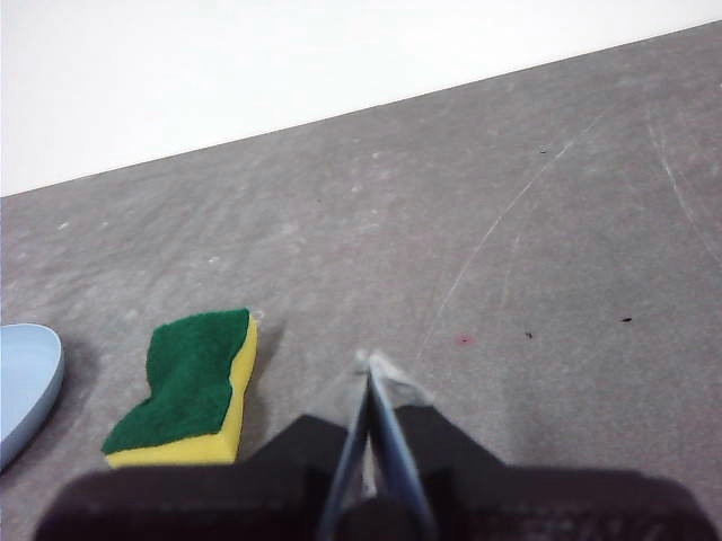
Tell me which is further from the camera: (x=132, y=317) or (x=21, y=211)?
(x=21, y=211)

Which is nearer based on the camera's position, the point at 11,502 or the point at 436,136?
the point at 11,502

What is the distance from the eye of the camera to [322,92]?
76.5cm

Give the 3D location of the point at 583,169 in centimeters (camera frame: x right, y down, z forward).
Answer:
(18.4, -8.6, 44.0)

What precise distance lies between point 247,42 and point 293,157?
20.0 centimetres

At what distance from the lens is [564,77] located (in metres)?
0.65

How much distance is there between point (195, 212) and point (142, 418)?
0.36 meters

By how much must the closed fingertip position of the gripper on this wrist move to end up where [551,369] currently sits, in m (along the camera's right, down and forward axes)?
(0.097, 0.028, 0.140)

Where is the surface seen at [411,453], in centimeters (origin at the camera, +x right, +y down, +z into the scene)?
(0.7, 3.0, 8.3)

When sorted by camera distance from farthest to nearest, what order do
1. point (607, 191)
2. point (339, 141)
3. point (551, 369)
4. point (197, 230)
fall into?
point (339, 141) → point (197, 230) → point (607, 191) → point (551, 369)

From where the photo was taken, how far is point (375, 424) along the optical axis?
0.12 metres

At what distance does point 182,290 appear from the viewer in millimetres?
452

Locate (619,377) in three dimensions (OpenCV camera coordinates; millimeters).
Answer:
(126, 55, 259)

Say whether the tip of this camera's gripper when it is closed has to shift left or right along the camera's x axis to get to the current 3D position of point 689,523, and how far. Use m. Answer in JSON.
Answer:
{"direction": "right", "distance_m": 0.034}

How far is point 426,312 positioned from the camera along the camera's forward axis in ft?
1.11

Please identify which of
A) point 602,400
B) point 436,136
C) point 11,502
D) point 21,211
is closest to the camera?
point 602,400

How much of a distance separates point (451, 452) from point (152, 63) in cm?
82.7

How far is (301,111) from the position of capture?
78.3 centimetres

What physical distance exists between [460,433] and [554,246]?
0.982 feet

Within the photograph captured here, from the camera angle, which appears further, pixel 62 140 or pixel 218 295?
pixel 62 140

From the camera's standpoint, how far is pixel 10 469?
319 mm

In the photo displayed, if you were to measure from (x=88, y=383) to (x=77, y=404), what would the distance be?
20mm

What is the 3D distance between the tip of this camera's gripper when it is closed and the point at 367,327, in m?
0.21

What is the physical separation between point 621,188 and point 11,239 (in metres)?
0.75

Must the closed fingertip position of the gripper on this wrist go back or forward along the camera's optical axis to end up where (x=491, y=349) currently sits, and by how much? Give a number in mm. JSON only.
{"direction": "forward", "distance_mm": 163}

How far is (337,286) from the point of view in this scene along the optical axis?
1.288 ft

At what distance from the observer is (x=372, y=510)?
0.07 metres
